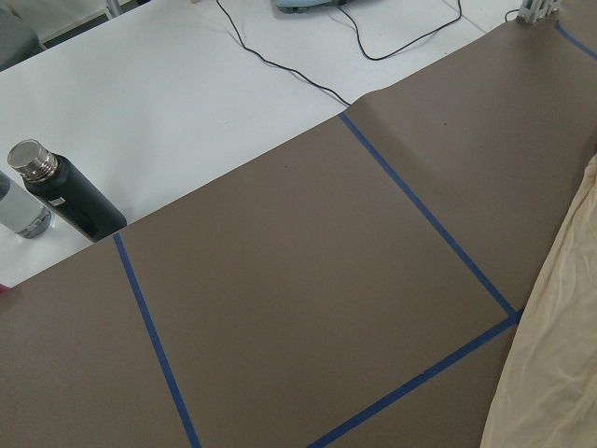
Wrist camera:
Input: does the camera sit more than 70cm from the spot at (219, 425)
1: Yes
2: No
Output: 2
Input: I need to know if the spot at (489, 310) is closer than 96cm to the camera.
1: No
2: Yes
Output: 2
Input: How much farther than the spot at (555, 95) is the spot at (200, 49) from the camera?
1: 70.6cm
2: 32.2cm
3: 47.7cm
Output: 2
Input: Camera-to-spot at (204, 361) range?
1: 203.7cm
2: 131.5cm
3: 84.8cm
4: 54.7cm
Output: 4
